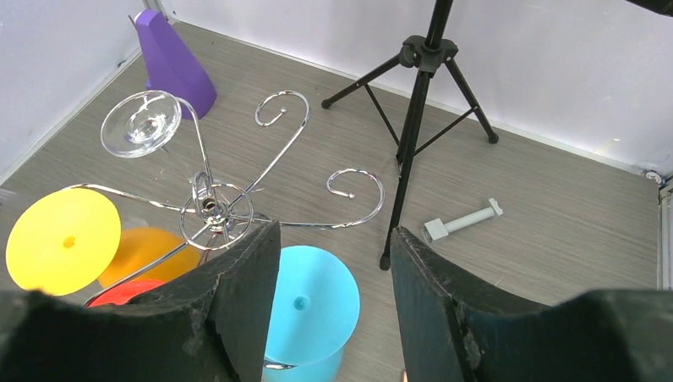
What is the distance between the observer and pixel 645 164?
69.2 centimetres

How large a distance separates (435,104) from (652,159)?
1.366 feet

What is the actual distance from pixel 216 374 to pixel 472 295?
5.6 cm

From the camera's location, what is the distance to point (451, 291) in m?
0.080

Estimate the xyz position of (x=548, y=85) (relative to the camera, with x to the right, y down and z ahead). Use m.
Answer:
(0.379, -0.189, 0.646)

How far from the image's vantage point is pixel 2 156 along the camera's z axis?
71.9 cm

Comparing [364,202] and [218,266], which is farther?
[364,202]

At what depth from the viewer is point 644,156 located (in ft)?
2.227

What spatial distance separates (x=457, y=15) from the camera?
619 mm

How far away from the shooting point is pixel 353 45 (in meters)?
0.759

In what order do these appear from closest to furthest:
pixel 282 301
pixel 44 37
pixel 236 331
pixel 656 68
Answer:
1. pixel 236 331
2. pixel 282 301
3. pixel 656 68
4. pixel 44 37

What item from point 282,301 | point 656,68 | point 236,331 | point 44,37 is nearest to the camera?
point 236,331

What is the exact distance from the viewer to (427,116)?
754 millimetres

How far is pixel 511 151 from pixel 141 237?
0.662 meters

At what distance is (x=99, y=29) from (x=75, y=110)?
0.645 feet

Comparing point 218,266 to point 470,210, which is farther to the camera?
point 470,210

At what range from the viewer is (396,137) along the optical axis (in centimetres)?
65.9

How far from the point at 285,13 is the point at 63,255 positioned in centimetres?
66.8

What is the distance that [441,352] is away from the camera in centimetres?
7.4

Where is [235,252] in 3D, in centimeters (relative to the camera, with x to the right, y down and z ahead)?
(-3.0, 1.9, 11.0)

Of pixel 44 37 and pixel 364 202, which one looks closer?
pixel 364 202

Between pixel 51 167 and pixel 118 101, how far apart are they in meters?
0.182

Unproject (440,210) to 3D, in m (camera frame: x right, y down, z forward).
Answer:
(0.184, 0.034, 0.646)
